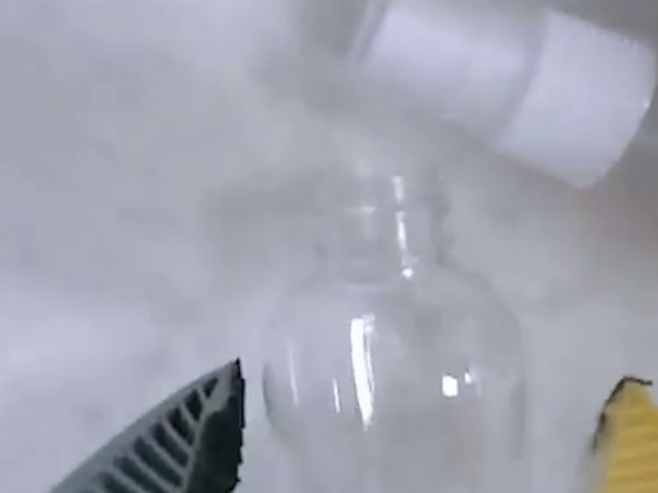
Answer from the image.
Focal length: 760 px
measured depth of pixel [479, 352]: 14.0 cm
pixel [363, 89] observed depth: 13.3 cm
deeper of pixel [141, 475] and pixel [630, 178]: Pixel [630, 178]
pixel [569, 352] depth (from camera): 14.8 cm
